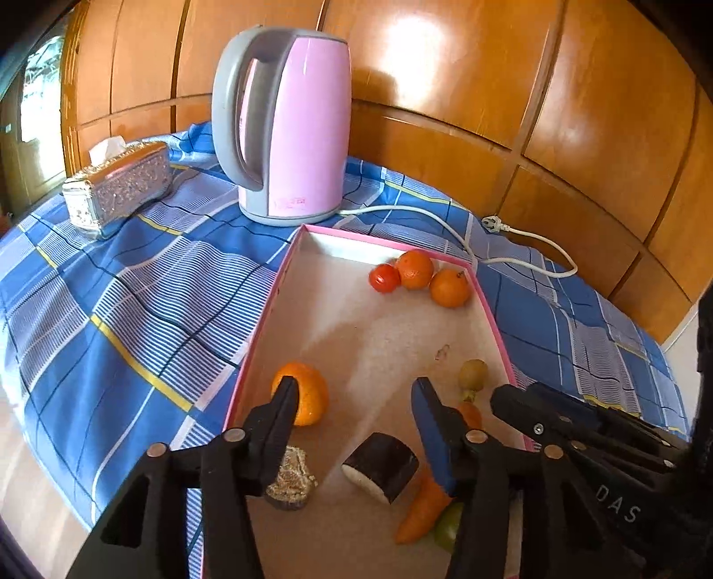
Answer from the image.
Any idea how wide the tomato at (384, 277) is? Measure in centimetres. roughly 2.9 cm
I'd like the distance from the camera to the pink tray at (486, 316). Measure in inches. Somewhere near 9.1 in.
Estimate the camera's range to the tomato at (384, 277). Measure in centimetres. 24.6 cm.
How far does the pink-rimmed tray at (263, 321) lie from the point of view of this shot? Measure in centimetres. It's roughly 17.7 cm from the lens.
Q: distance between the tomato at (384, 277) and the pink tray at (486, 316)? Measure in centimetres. roughly 10.2 cm
